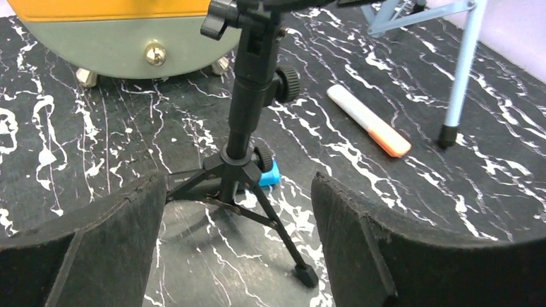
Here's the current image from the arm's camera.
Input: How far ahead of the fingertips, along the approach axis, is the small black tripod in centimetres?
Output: around 4.2 cm
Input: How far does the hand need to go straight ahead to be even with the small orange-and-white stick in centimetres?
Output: around 14.4 cm
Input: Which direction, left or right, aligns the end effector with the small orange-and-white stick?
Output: right
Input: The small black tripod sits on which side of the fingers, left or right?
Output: right
